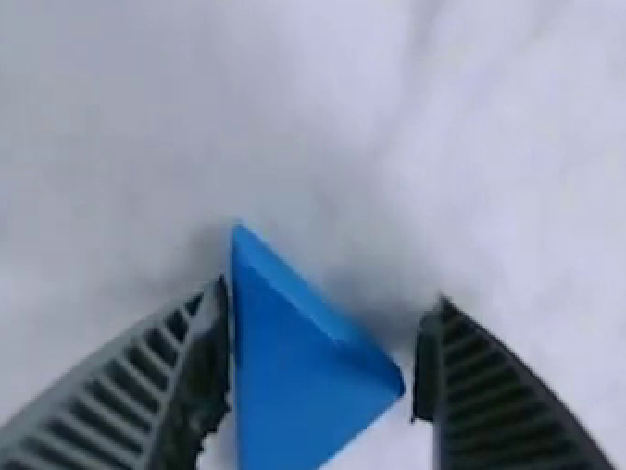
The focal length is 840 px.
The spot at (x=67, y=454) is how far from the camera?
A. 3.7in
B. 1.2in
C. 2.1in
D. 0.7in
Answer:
A
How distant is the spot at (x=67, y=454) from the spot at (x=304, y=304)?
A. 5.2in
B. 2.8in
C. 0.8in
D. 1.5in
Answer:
D
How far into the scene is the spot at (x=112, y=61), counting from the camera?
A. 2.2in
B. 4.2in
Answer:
B
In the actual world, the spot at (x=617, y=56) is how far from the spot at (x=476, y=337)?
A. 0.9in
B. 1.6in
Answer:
B
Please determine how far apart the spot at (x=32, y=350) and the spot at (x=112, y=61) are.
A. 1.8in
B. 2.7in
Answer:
A
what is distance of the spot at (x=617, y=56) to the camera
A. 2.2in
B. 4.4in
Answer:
B
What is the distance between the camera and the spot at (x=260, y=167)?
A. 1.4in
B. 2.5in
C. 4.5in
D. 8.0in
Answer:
C
